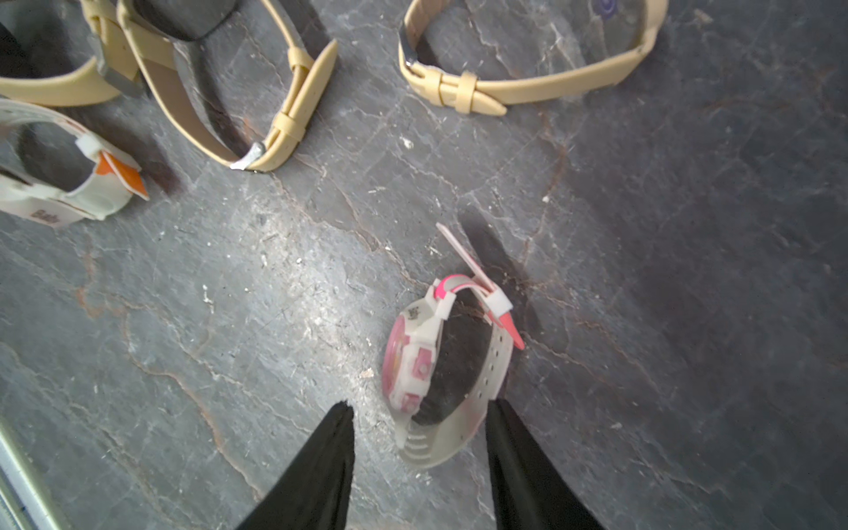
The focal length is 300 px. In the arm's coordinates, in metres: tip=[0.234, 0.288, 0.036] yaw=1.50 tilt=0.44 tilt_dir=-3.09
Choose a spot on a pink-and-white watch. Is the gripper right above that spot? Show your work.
Pink-and-white watch: pixel (405, 362)
Going straight down, the gripper lands at: (423, 389)
Offset right in the image ≈ -0.005 m
Offset up in the image ≈ 0.022 m
Image right, in the arm's axes = (cos(yaw), sin(yaw)) = (cos(1.50), sin(1.50)) = (0.071, 0.997)
Image up, in the arm's axes = (-sin(yaw), cos(yaw)) = (-0.997, 0.071)
Move = offset right × image right + offset up × image up = -0.005 × (0.071, 0.997) + 0.022 × (-0.997, 0.071) = (-0.022, -0.003) m
New position = tip + move = (0.234, 0.288) + (-0.022, -0.003) = (0.212, 0.285) m
Distance to move = √((-0.022)² + (-0.003)²) = 0.022 m
Lined up (within 0.02 m)? 0.022 ≥ 0.02, so no
